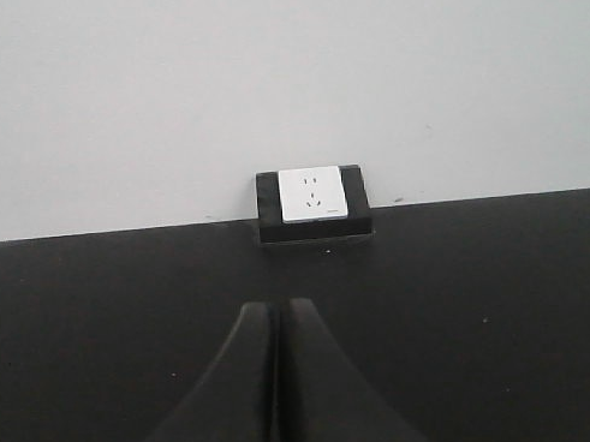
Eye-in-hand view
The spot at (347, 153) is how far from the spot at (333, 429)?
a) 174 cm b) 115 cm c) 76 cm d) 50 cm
c) 76 cm
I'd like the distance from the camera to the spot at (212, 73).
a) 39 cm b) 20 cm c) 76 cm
c) 76 cm
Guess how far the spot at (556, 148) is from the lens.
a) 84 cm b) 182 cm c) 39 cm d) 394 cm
a) 84 cm
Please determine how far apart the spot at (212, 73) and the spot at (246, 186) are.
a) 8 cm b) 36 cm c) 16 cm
c) 16 cm
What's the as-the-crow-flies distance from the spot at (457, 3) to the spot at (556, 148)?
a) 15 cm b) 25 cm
b) 25 cm
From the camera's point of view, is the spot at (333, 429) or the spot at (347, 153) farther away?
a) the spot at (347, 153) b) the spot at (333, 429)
a) the spot at (347, 153)
